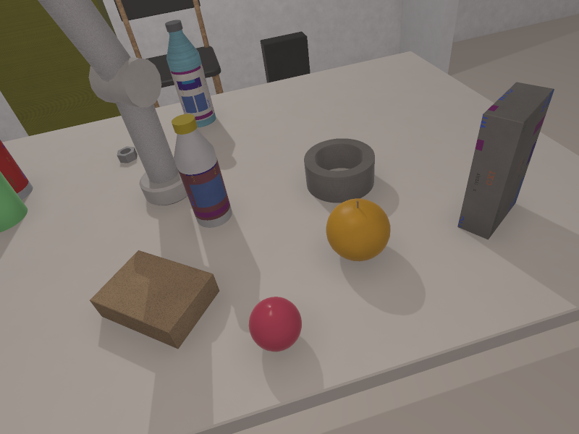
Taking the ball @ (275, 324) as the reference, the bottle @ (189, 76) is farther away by 14.8in.
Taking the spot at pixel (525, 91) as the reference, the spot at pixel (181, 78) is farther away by 12.8in.
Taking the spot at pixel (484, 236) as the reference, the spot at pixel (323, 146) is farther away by 5.0in.
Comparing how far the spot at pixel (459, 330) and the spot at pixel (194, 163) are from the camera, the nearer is the spot at pixel (459, 330).
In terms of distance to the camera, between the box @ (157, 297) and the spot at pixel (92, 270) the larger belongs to the spot at pixel (92, 270).
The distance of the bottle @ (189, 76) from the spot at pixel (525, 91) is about 22.9in.
